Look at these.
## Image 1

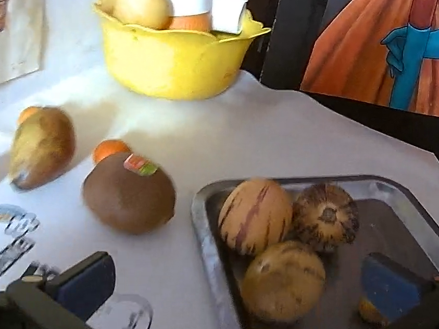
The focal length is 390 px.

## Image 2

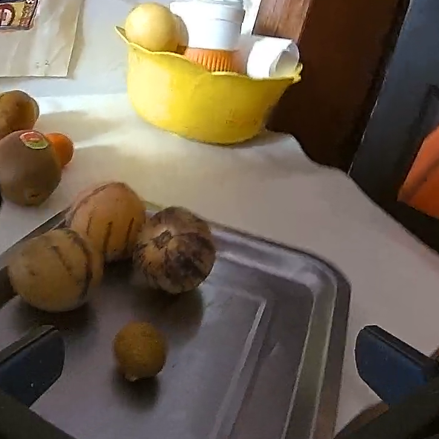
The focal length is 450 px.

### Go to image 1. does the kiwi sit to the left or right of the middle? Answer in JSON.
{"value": "left"}

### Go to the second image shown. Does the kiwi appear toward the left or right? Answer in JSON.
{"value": "left"}

